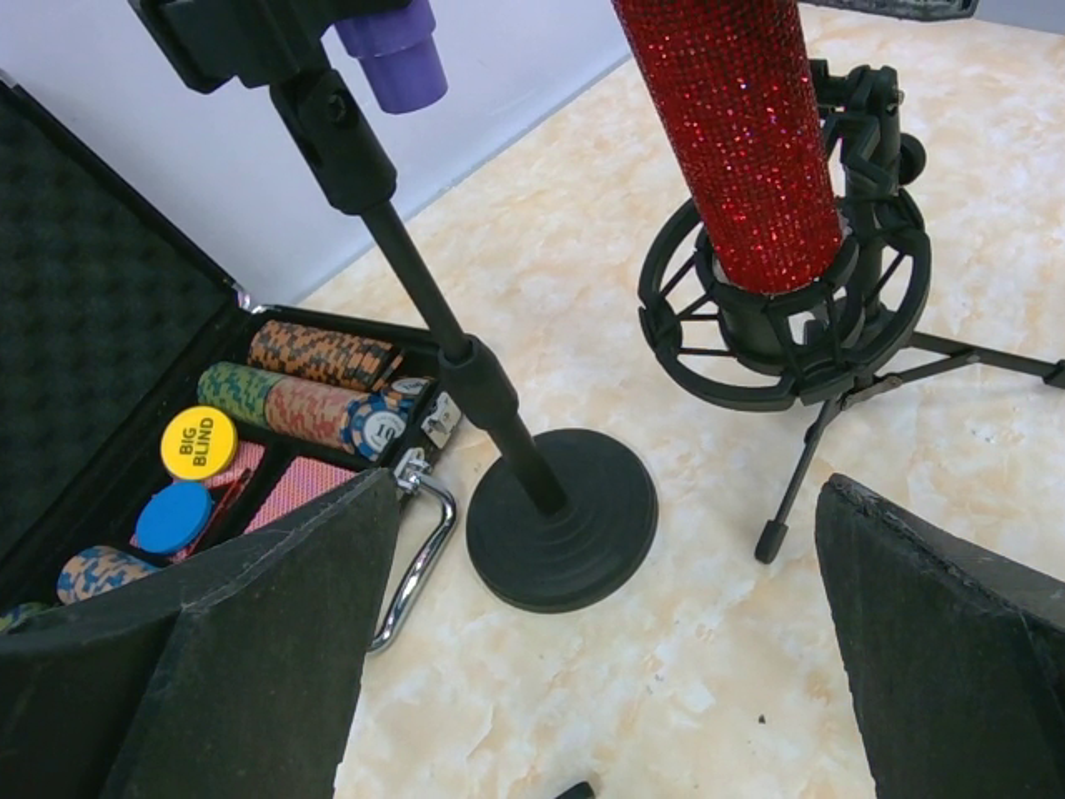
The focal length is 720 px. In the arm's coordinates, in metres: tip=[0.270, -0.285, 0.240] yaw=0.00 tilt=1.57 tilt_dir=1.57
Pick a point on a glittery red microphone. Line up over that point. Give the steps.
Glittery red microphone: pixel (721, 54)
Spot straight below the gripper: (733, 763)
Gap right in the image: about 0.041 m
Gap up in the image: about 0.090 m
Image right, in the arm's axes = (cos(yaw), sin(yaw)) = (cos(0.00), sin(0.00)) = (1.000, 0.000)
Image up, in the arm's axes = (-sin(yaw), cos(yaw)) = (0.000, 1.000)
Move = gap right * image right + gap up * image up = 0.041 * (1.000, 0.000) + 0.090 * (0.000, 1.000) = (0.041, 0.090) m
Goal = tip + move = (0.270, -0.285) + (0.041, 0.090) = (0.311, -0.195) m
Length of the move = sqrt(0.041^2 + 0.090^2) = 0.099 m
Lined up to begin with (within 0.02 m)? 0.099 >= 0.02, so no
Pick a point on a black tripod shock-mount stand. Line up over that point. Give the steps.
Black tripod shock-mount stand: pixel (824, 367)
Spot straight below the gripper: (733, 763)
Gap right in the image: about 0.059 m
Gap up in the image: about 0.078 m
Image right, in the arm's axes = (cos(yaw), sin(yaw)) = (cos(0.00), sin(0.00)) = (1.000, 0.000)
Image up, in the arm's axes = (-sin(yaw), cos(yaw)) = (0.000, 1.000)
Move = gap right * image right + gap up * image up = 0.059 * (1.000, 0.000) + 0.078 * (0.000, 1.000) = (0.059, 0.078) m
Goal = tip + move = (0.270, -0.285) + (0.059, 0.078) = (0.329, -0.207) m
Length of the move = sqrt(0.059^2 + 0.078^2) = 0.098 m
Lined up to begin with (within 0.02 m)? 0.098 >= 0.02, so no
